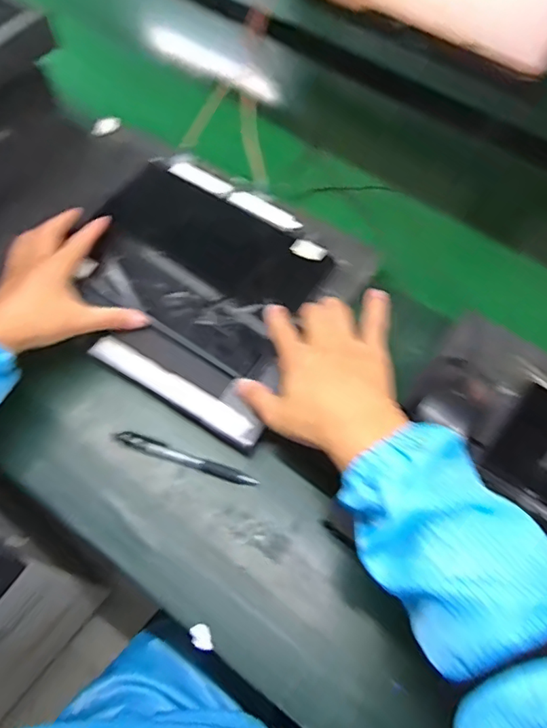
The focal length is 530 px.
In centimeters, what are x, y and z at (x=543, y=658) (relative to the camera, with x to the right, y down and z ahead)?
(14.7, 16.0, 28.7)

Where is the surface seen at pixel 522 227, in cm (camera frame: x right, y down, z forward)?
(35.6, -19.6, 75.5)

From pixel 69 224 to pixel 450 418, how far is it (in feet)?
1.344

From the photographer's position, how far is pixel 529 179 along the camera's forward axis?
72.6cm

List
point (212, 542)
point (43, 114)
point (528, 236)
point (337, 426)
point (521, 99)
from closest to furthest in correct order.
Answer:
point (337, 426) < point (212, 542) < point (43, 114) < point (521, 99) < point (528, 236)

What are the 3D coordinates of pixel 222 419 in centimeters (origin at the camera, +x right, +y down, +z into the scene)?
(-4.7, 5.1, 48.0)

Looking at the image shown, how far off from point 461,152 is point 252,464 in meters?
0.559

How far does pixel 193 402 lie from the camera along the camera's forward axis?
0.489 metres

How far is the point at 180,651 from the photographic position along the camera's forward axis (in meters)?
0.629

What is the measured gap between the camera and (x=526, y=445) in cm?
71.7

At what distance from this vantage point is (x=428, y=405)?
1.500 feet

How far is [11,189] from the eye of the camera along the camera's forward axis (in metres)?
0.579

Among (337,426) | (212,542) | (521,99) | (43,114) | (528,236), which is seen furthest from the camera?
(528,236)

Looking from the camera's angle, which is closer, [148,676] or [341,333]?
[341,333]

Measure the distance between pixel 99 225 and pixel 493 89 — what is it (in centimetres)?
53.5

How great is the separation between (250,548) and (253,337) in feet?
0.622

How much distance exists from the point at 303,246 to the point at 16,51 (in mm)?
320

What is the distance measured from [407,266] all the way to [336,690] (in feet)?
2.132

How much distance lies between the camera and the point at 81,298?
1.656 feet

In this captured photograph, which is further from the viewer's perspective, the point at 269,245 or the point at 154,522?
the point at 269,245

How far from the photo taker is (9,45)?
0.478 meters

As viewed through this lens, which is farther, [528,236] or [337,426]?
[528,236]

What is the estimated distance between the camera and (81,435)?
0.488 meters
